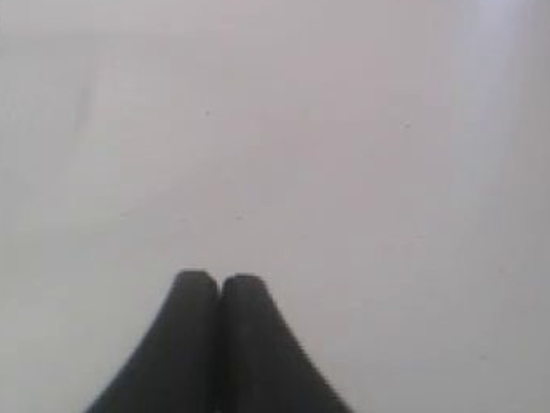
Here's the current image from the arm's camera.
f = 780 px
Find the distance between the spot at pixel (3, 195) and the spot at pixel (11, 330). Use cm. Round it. Estimated: 9 cm.
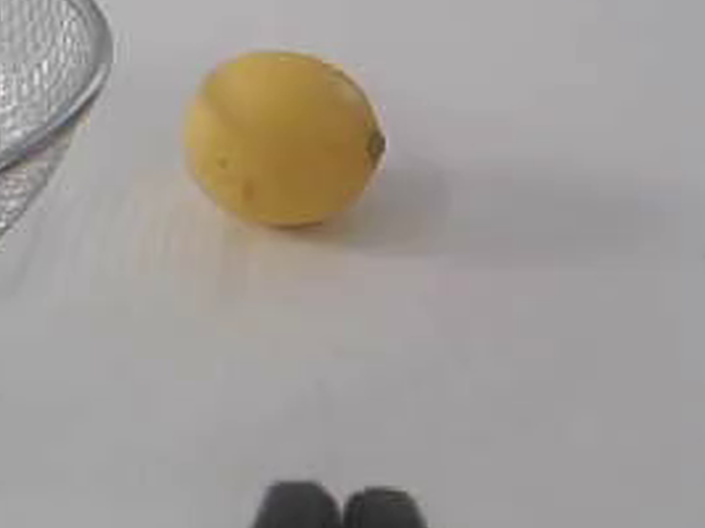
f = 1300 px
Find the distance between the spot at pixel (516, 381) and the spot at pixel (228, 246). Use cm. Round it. Estimated: 11 cm.
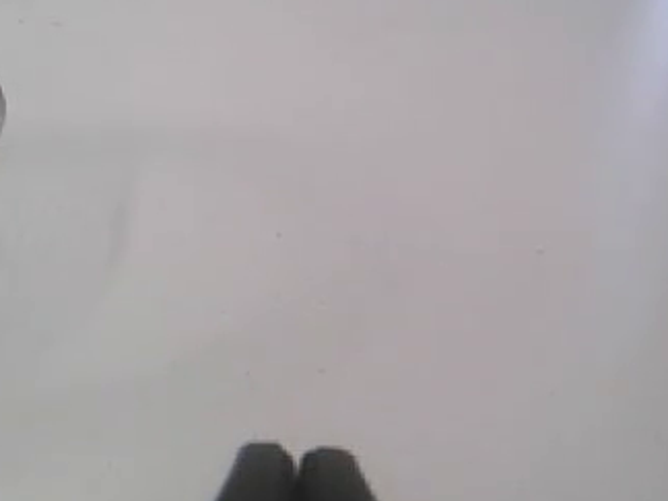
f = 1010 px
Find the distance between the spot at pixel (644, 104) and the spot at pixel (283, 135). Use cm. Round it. Estimated: 18 cm.
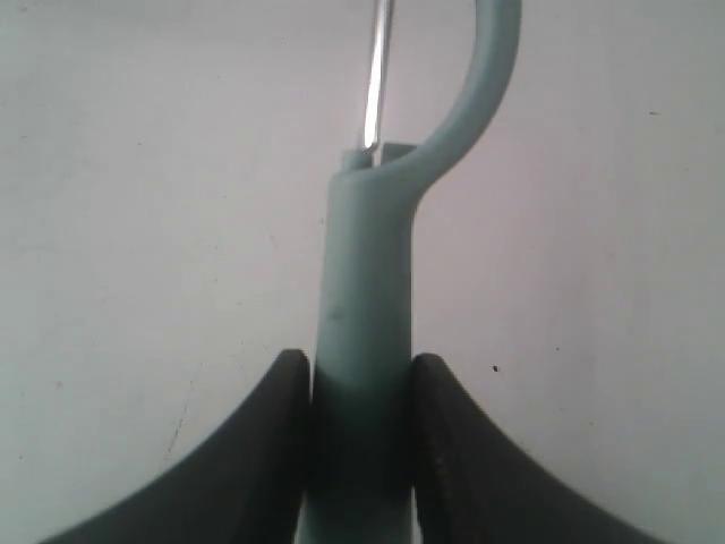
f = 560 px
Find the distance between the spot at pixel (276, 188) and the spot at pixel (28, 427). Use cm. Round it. Estimated: 15 cm.
